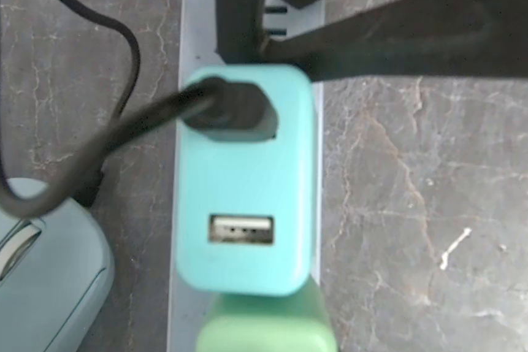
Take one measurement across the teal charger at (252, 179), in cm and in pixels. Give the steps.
Actual size: about 2.6 cm
Edges: (175, 176), (314, 182)
Apparent size = sqrt((314 - 175)^2 + (182 - 176)^2) = 139 px
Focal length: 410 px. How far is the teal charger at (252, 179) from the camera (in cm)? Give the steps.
Depth = focal length * actual size / apparent size = 410 * 2.6 / 139 = 7.7 cm
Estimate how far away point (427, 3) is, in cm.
7.1
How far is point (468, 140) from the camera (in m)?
0.14
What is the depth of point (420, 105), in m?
0.14
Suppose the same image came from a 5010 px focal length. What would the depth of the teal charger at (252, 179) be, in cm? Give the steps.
Depth = focal length * actual size / apparent size = 5010 * 2.6 / 139 = 93.7 cm
